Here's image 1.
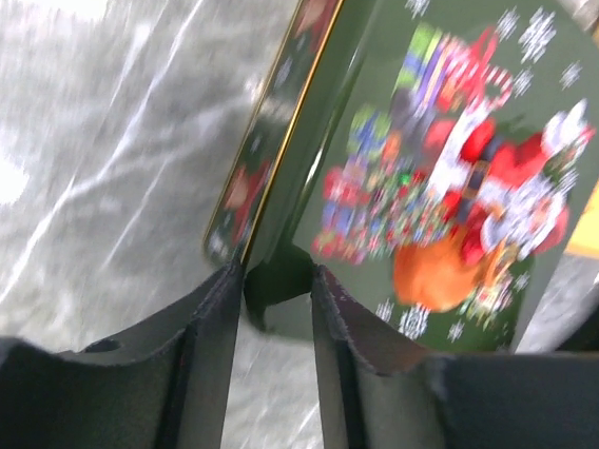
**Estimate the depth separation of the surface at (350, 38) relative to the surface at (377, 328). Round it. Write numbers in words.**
Five centimetres.

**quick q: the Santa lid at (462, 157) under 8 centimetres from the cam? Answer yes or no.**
No.

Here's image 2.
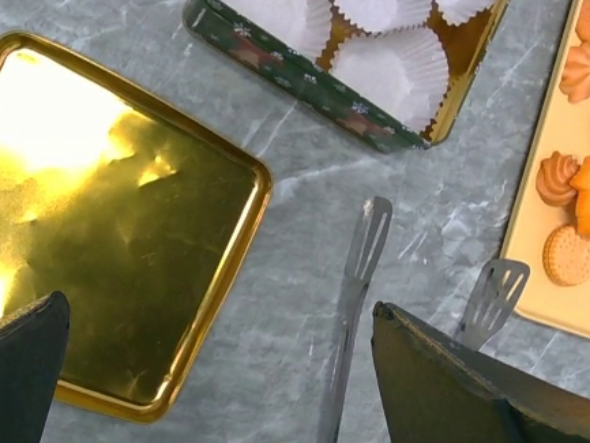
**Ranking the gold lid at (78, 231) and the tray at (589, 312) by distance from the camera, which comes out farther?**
The tray.

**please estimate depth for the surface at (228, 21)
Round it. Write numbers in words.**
Twenty-nine centimetres.

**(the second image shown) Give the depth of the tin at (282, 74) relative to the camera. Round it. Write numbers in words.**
Thirty-two centimetres.

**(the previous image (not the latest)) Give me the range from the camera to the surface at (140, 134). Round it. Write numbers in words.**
Seventeen centimetres.

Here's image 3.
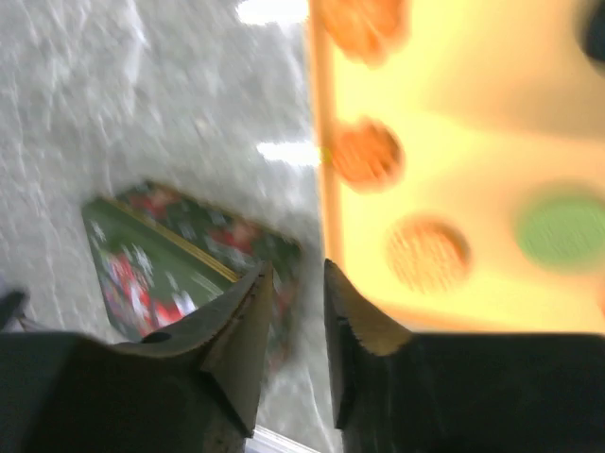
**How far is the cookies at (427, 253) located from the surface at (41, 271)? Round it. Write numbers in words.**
Fifty-six centimetres.

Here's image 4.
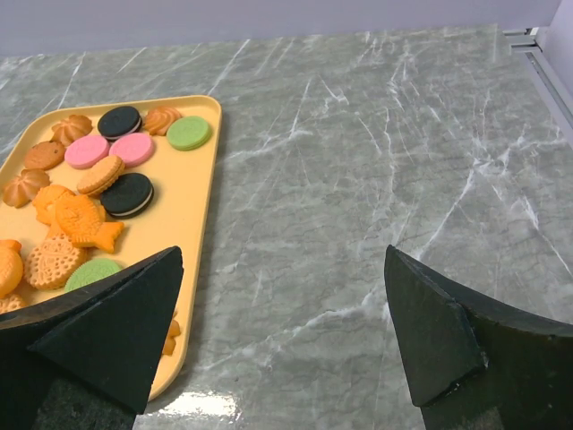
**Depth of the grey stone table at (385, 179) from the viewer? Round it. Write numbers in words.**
Thirty-one centimetres.

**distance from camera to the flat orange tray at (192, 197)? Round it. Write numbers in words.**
Thirty-two centimetres.

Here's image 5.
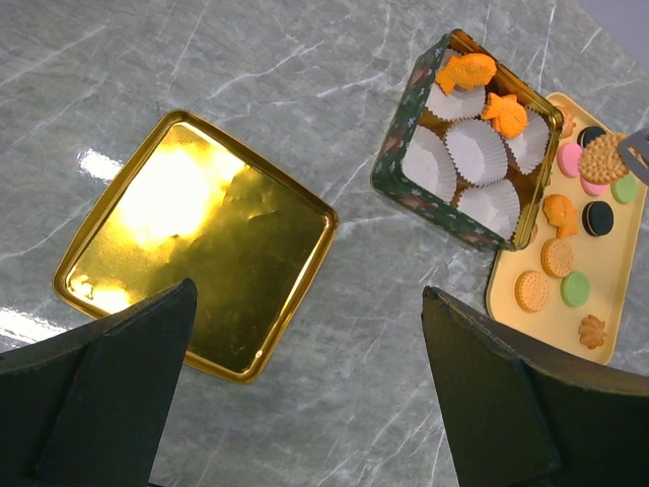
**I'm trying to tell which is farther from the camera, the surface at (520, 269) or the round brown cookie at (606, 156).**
The surface at (520, 269).

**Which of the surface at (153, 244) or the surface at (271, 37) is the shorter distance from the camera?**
The surface at (153, 244).

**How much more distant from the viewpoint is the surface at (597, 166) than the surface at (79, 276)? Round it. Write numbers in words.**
Eight centimetres.

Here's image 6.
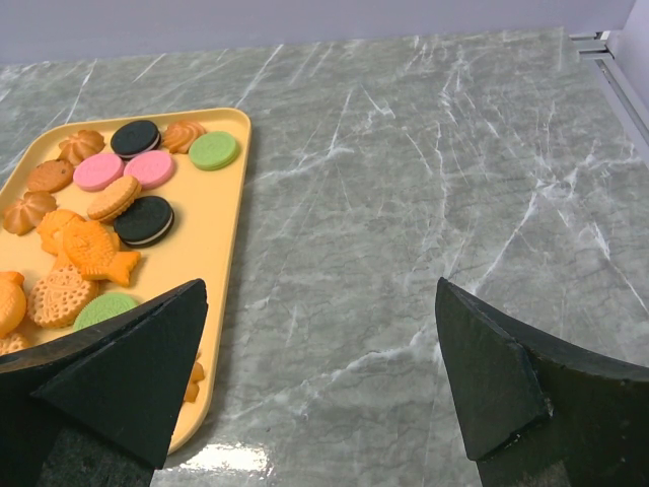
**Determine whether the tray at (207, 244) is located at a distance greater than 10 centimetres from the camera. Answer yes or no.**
Yes.

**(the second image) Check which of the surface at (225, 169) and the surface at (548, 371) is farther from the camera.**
The surface at (548, 371).

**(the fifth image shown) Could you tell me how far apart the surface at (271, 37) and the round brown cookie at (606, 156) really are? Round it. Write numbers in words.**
Thirty-three centimetres.

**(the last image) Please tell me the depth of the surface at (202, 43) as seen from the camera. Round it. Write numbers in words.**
Forty-nine centimetres.

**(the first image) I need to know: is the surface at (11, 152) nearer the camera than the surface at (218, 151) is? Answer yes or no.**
Yes.

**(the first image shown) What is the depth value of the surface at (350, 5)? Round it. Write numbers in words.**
Fourteen centimetres.

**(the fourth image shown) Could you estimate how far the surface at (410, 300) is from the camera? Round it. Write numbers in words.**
Eleven centimetres.

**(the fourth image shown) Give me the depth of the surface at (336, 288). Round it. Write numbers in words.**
Twenty-six centimetres.

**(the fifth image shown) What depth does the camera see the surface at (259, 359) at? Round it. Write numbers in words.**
Thirty-five centimetres.

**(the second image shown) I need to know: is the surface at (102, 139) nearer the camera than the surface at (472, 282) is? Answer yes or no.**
Yes.

